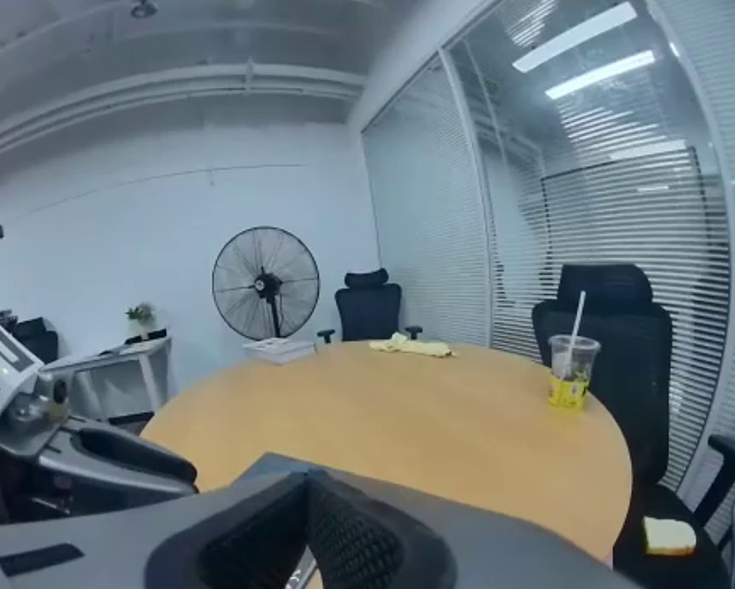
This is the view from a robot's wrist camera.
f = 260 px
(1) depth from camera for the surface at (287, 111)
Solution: The depth is 88.7 in.
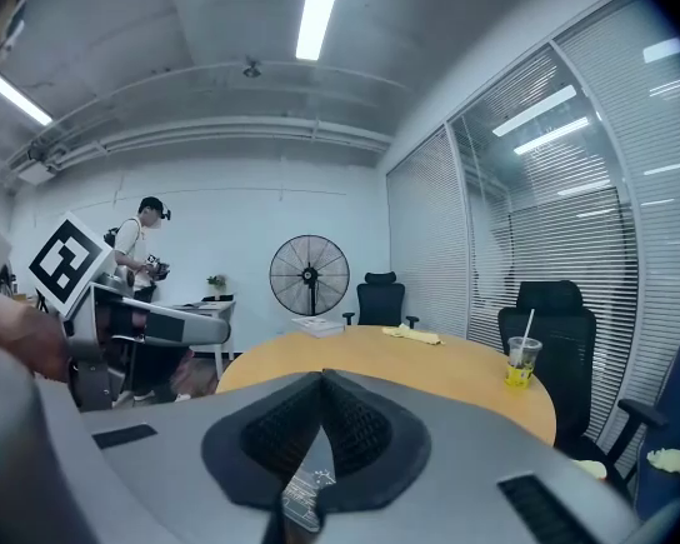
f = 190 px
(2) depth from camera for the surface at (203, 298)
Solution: The depth is 74.9 in.
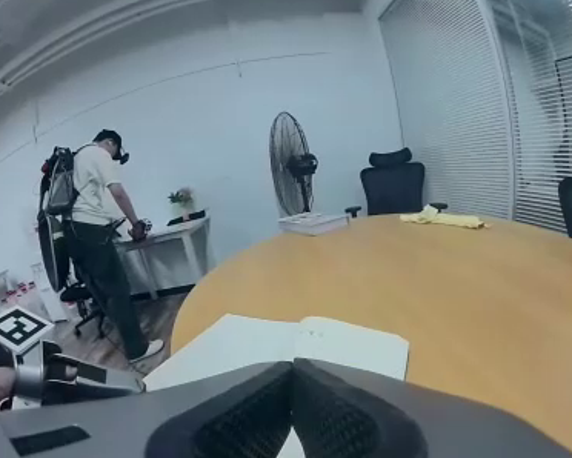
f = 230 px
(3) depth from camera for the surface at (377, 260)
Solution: The depth is 19.4 in.
